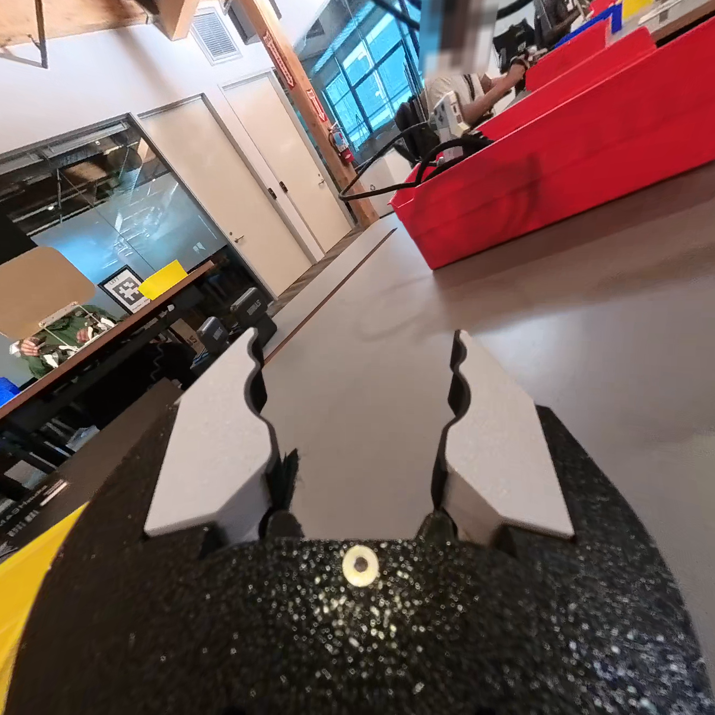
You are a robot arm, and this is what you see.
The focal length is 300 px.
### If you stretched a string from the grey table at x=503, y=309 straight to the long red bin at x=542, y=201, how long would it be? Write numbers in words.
Six inches.

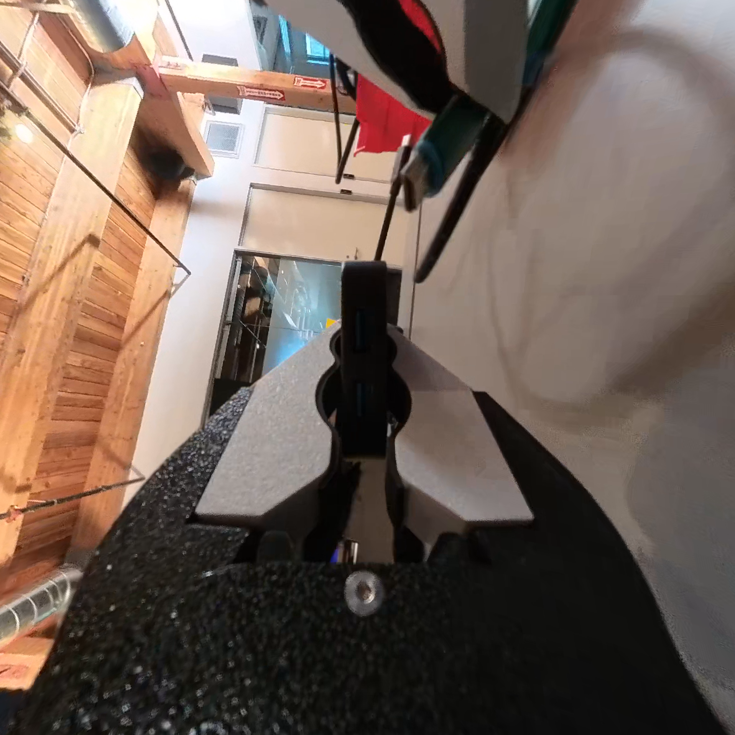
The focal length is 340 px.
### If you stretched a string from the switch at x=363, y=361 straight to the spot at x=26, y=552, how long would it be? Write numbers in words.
One hundred seventy-three inches.

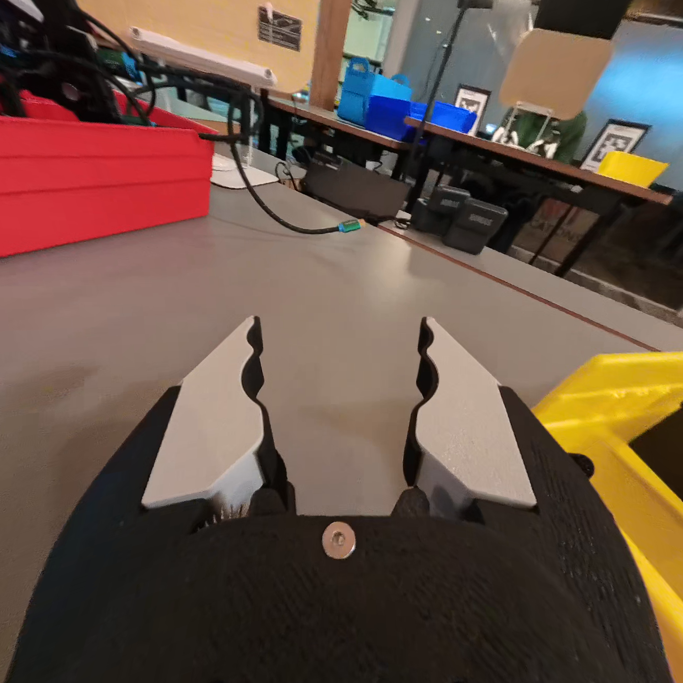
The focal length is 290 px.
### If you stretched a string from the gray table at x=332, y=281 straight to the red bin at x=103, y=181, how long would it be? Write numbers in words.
Ten inches.

